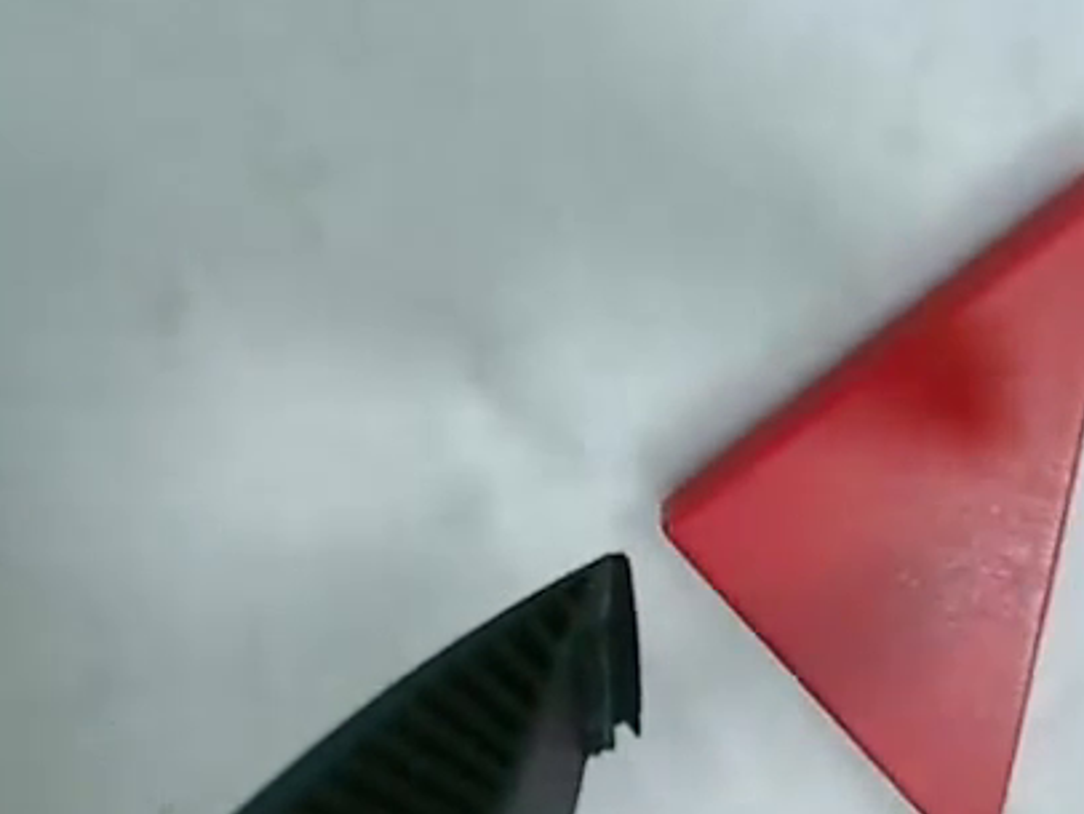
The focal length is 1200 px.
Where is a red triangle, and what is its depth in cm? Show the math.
Pixel: (874, 527)
Edges: (733, 445), (1065, 517)
Span in the image = √((1065 - 733)² + (517 - 445)²) = 340 px
Physical span ≈ 4.3 cm
Depth = focal length · physical span / span in the image = 1200 · 4.3 / 340 = 15.2 cm
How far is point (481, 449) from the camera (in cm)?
15.2
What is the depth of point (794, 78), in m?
0.137
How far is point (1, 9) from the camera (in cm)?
13.5
